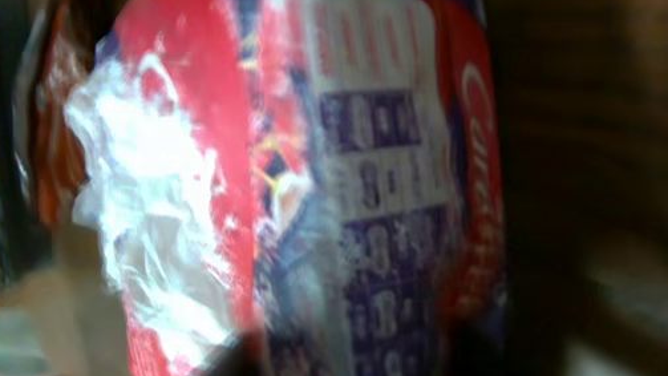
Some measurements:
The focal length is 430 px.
**Question:** Can you estimate how far the spot at (634, 195) is from the spot at (509, 44)?
A) 0.041 metres
B) 0.011 metres
C) 0.021 metres
D) 0.080 metres
**Answer:** A)

**Question:** Quick one: the spot at (509, 44) or the spot at (404, 215), which is farther out from the camera?
A) the spot at (404, 215)
B) the spot at (509, 44)
**Answer:** B)

**Question:** Taking 0.2 metres as the threshold, is the spot at (33, 64) beyond it from the camera?
A) Yes
B) No
**Answer:** A)

**Question:** Range to the spot at (622, 343)?
A) 0.085 metres
B) 0.037 metres
C) 0.056 metres
**Answer:** A)

**Question:** Camera-to-spot at (343, 296) range?
A) 0.067 metres
B) 0.096 metres
C) 0.047 metres
**Answer:** A)

